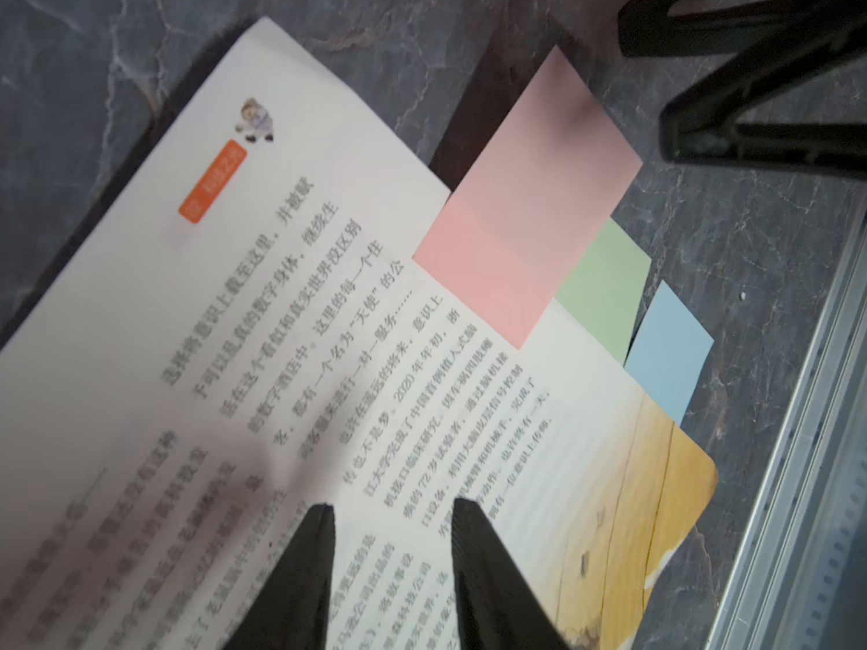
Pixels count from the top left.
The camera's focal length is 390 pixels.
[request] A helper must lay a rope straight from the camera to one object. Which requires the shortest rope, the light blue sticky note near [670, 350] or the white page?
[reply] the white page
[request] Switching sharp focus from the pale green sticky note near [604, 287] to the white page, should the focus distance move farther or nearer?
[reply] nearer
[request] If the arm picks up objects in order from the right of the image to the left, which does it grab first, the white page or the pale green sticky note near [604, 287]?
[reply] the pale green sticky note
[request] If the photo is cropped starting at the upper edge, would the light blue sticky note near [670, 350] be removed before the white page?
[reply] yes
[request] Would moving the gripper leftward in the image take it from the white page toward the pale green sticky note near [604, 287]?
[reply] no
